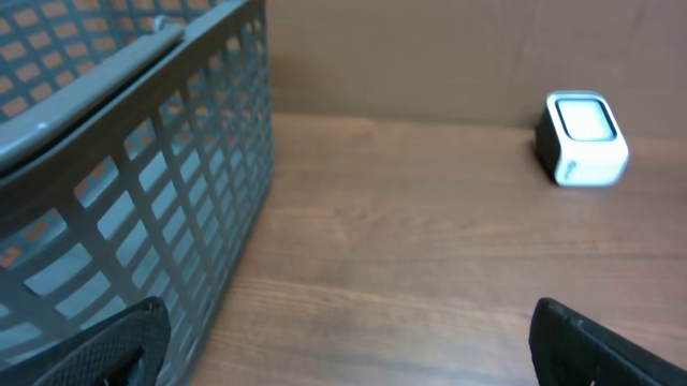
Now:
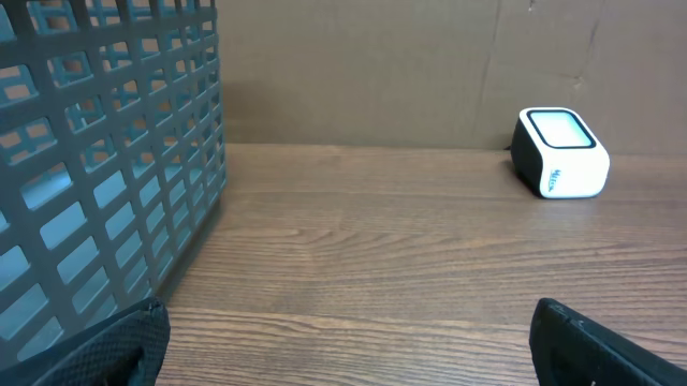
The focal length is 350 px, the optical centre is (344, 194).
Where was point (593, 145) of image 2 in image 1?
[613, 137]
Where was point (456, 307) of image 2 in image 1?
[464, 289]
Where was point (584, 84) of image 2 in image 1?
[621, 67]
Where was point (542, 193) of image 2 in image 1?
[558, 181]
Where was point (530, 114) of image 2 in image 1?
[558, 102]
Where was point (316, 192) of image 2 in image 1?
[349, 171]
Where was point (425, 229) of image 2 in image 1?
[445, 214]
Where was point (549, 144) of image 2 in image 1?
[570, 135]
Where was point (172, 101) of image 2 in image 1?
[237, 123]
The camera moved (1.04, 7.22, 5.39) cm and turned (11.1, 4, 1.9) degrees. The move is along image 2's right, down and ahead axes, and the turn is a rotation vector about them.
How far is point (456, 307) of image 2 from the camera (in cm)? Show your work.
In image 1: (464, 289)
Lens distortion: small
Corrected for the turn = (464, 289) rotated by (-11.1, -4, -1.9) degrees = (449, 360)
Disparity in y = 360 − 307 = 53 px
Pixels from centre = 360 − 194 = 166 px
Depth = (focal length × move down − pixels from centre × move ahead) ÷ disparity = (350 × 7.22 − 166 × 5.39) ÷ 53 = (2527 − 894.74) ÷ 53 = 1632.26 ÷ 53 = 30.8 cm
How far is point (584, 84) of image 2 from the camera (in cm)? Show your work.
In image 1: (621, 67)
Lens distortion: small
Corrected for the turn = (621, 67) rotated by (-11.1, -4, -1.9) degrees = (568, 136)
Disparity in y = 136 − 84 = 52 px
Pixels from centre = 136 − 194 = -58 px
Depth = (focal length × move down − pixels from centre × move ahead) ÷ disparity = (350 × 7.22 − (-58) × 5.39) ÷ 52 = (2527 − (-312.62)) ÷ 52 = 2839.62 ÷ 52 = 54.6 cm
